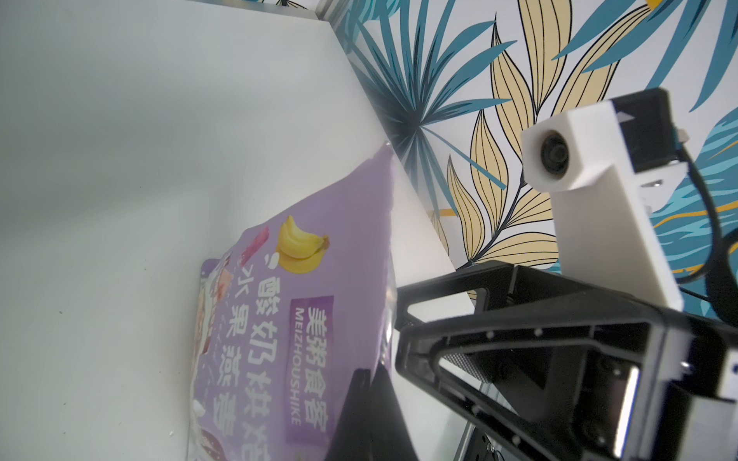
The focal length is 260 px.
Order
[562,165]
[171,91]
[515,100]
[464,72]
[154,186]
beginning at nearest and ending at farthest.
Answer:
[562,165], [154,186], [171,91], [515,100], [464,72]

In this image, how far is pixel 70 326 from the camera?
0.197m

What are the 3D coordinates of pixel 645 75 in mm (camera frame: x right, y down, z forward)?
(345, -181, 323)

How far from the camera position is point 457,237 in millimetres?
574

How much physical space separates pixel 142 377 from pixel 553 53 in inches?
22.98

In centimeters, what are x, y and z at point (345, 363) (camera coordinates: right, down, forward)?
(-0.9, 4.6, 9.7)

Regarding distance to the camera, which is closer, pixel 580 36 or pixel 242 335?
pixel 242 335

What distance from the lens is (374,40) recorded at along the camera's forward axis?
0.510 m

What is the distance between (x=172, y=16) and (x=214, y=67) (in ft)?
0.214

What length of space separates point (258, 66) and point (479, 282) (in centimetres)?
40.0

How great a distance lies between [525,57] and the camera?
0.385 meters

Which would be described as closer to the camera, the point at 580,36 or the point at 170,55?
the point at 170,55

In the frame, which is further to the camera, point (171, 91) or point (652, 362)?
point (171, 91)

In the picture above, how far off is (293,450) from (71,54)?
0.367 meters

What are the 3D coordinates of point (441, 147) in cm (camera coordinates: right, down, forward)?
(14.3, -15.4, 51.5)

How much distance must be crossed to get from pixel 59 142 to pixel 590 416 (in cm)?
38.6

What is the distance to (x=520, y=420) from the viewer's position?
0.096m

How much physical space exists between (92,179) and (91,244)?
0.180ft

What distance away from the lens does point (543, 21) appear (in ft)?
1.178

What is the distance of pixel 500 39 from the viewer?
0.394 meters

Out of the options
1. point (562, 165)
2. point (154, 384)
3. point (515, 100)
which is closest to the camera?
point (562, 165)

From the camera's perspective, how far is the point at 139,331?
0.722ft

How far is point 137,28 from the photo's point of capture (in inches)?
11.19
